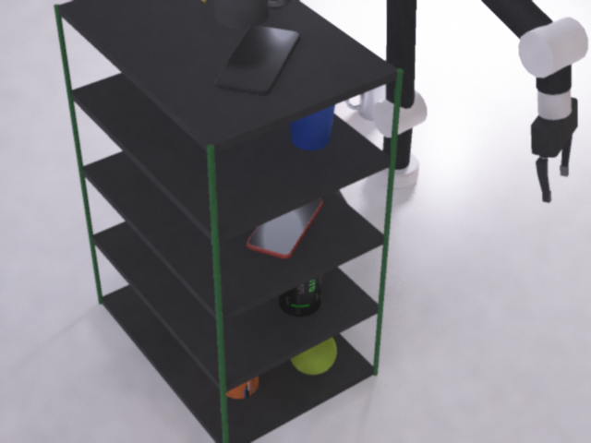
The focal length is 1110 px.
(1) How far off is the phone at (284,231) from whoever took this picture?
Options: 3.1 meters | 5.7 meters | 1.7 meters
Solution: 1.7 meters
(2) Which one's nearer, the surface at (228,361) or the surface at (455,245)?
Options: the surface at (455,245) | the surface at (228,361)
Solution: the surface at (228,361)
(3) Say whether the surface at (222,347) is located less than 2.6 meters from the camera that shot this.
Options: No | Yes
Solution: Yes
